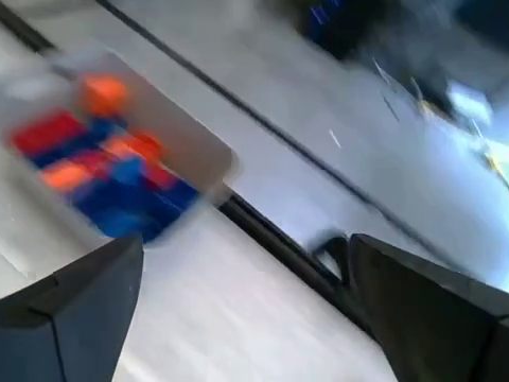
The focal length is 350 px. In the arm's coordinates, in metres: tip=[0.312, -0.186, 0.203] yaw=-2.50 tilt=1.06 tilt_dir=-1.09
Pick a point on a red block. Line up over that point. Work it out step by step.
Red block: at (46, 133)
Going straight down, the gripper lands at: (154, 379)
Error right in the picture ≈ -0.134 m
Error up in the picture ≈ 0.200 m
Picture right, in the arm's axes = (cos(yaw), sin(yaw)) = (cos(-2.50), sin(-2.50)) = (-0.801, -0.598)
Picture up, in the arm's axes = (-sin(yaw), cos(yaw)) = (0.598, -0.801)
Move = error right × picture right + error up × picture up = -0.134 × (-0.801, -0.598) + 0.200 × (0.598, -0.801) = (0.227, -0.080) m
Goal = tip + move = (0.312, -0.186) + (0.227, -0.080) = (0.539, -0.266) m
Length of the move = √(0.227² + (-0.080)²) = 0.241 m
Already lined up (within 0.02 m)? 0.241 ≥ 0.02, so no
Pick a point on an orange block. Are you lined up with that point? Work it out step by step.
Orange block: at (64, 175)
Going straight down, the gripper lands at: (154, 379)
Error right in the picture ≈ -0.103 m
Error up in the picture ≈ 0.148 m
Picture right, in the arm's axes = (cos(yaw), sin(yaw)) = (cos(-2.50), sin(-2.50)) = (-0.801, -0.598)
Picture up, in the arm's axes = (-sin(yaw), cos(yaw)) = (0.598, -0.801)
Move = error right × picture right + error up × picture up = -0.103 × (-0.801, -0.598) + 0.148 × (0.598, -0.801) = (0.171, -0.057) m
Goal = tip + move = (0.312, -0.186) + (0.171, -0.057) = (0.483, -0.243) m
Length of the move = √(0.171² + (-0.057)²) = 0.180 m
Lined up (within 0.02 m)? 0.180 ≥ 0.02, so no
